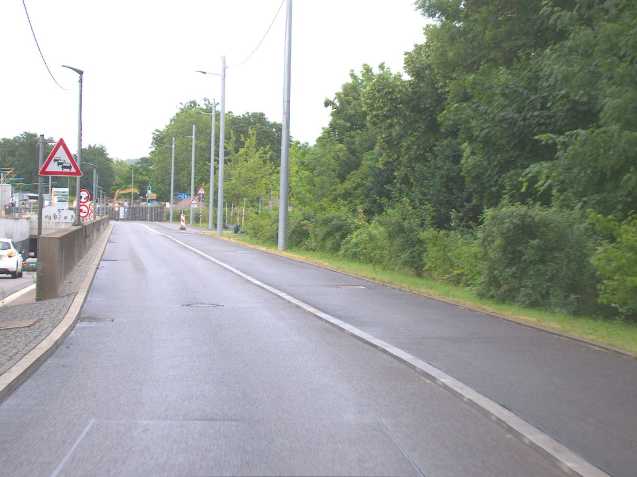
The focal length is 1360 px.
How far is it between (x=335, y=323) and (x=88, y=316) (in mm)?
3595

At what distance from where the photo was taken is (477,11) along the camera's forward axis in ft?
114

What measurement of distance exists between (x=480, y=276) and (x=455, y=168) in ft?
52.7

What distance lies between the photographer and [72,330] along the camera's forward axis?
57.4 feet

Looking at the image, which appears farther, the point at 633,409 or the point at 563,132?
the point at 563,132

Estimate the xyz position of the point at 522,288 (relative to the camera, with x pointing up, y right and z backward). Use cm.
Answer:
(-83, 341, -2282)

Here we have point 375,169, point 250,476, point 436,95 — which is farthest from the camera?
point 375,169

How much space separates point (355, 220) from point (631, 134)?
2301 cm

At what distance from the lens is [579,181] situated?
25450 mm

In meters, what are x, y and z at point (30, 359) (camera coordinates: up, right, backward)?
(-1.23, -2.95, -13.90)

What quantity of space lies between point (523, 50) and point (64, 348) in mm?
20093

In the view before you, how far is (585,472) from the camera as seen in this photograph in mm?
8224

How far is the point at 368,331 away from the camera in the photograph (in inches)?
711

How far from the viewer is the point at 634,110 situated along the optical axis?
23.2 m

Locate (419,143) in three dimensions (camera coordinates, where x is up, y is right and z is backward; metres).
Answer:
(3.43, 3.67, -49.40)

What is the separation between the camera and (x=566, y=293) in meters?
22.4

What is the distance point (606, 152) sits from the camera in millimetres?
23709

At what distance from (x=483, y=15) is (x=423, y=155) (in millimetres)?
15365

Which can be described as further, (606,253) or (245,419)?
(606,253)

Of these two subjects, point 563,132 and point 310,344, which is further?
point 563,132

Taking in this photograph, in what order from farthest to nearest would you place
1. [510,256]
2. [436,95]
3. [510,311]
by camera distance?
[436,95], [510,256], [510,311]

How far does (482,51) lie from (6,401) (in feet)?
81.8

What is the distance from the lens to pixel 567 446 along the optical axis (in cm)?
905
